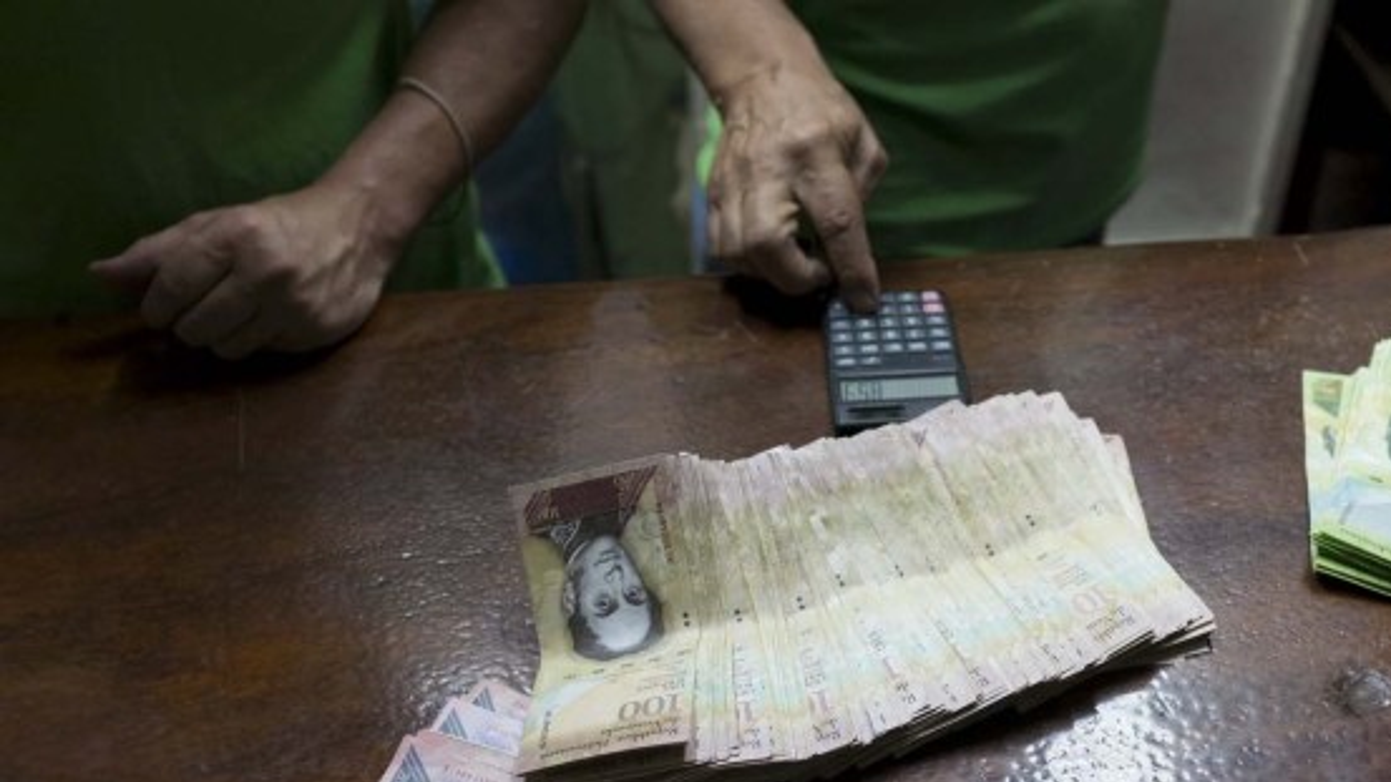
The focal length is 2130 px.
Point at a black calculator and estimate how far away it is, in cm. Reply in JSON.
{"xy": [891, 360], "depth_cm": 96.2}
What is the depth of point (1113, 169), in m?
1.198
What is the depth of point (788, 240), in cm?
98.3
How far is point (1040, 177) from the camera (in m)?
1.160
